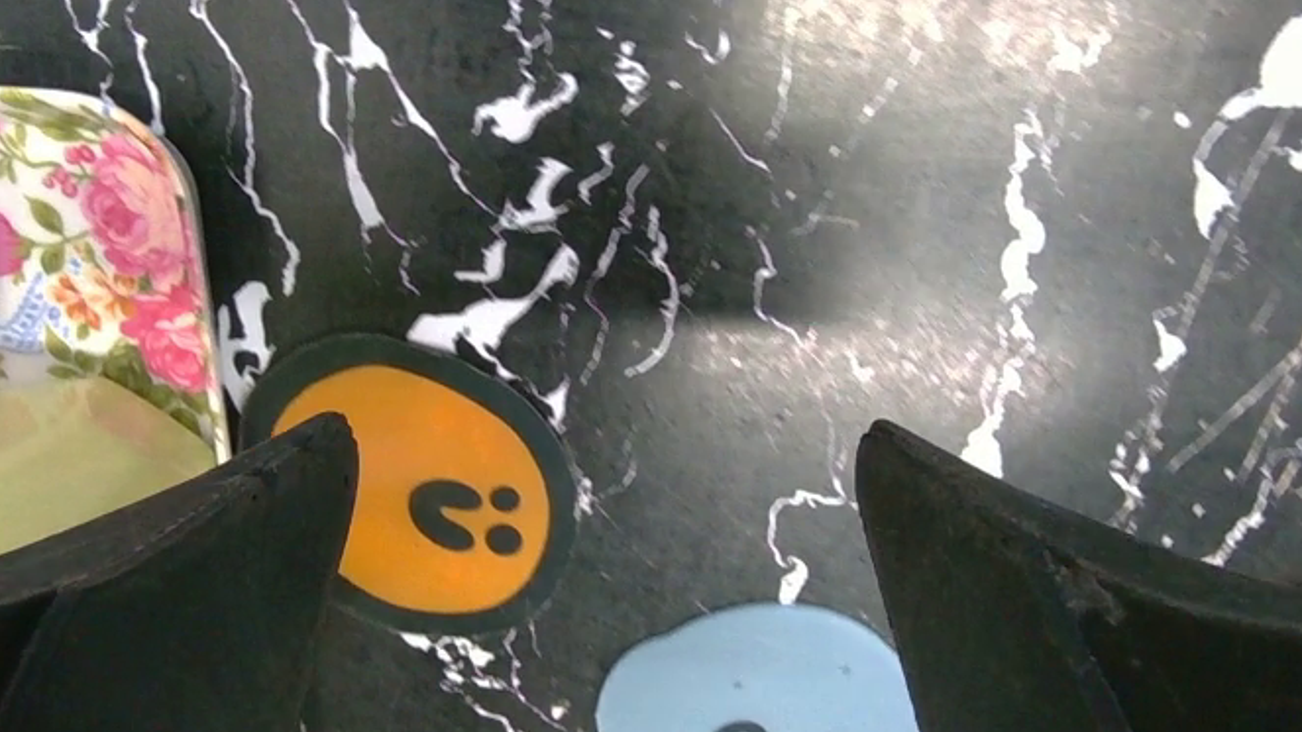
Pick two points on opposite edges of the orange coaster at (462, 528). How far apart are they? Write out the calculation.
Actual size ≈ 8.9 cm
Opposite edges: (331, 338), (526, 618)
Size in the image = √((526 - 331)² + (618 - 338)²) = 341 px
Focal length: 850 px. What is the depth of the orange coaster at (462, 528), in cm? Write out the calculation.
Distance = focal length × actual size / size in the image = 850 × 8.9 / 341 = 22.2 cm
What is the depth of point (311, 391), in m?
0.21
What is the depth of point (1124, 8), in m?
0.17
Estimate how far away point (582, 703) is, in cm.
23.8
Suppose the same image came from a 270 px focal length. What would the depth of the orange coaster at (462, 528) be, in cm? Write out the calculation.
Distance = focal length × actual size / size in the image = 270 × 8.9 / 341 = 7.0 cm
